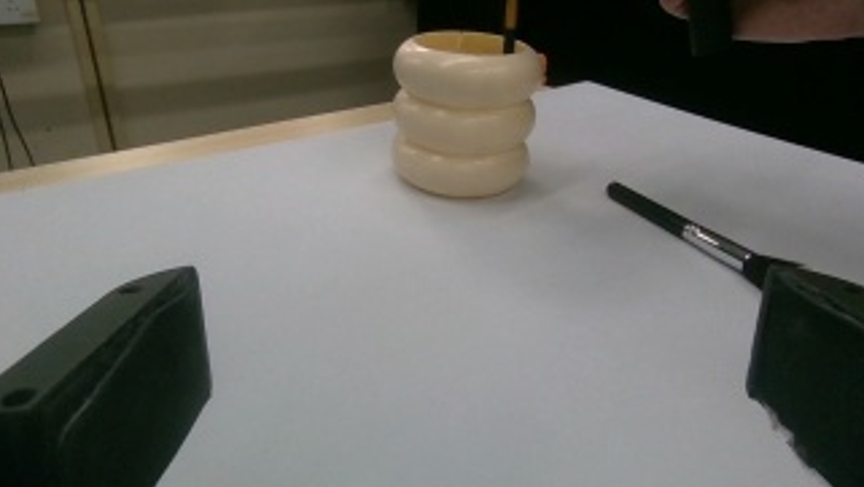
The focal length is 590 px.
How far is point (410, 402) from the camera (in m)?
0.247
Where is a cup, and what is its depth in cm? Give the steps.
Location: (461, 103)
Edges: (394, 114), (534, 114)
Apparent size = 534 − 394 = 140 px
Physical size ≈ 9.7 cm
Depth = focal length × physical size / apparent size = 590 × 9.7 / 140 = 40.9 cm
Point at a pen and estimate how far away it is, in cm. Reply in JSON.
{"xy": [720, 248], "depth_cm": 35.8}
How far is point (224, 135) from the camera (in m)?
0.560
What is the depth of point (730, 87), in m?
1.001
